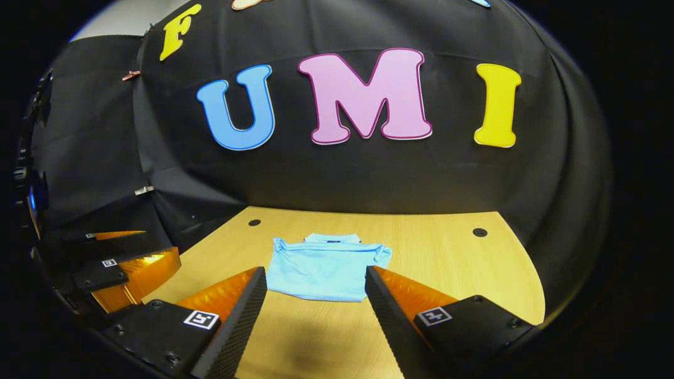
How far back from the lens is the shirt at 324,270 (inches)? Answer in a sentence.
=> The depth is 18.5 in.
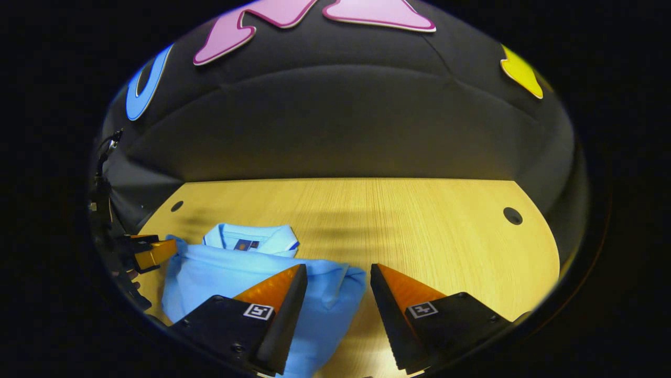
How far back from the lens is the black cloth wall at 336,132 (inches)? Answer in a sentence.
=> The depth is 9.4 in.
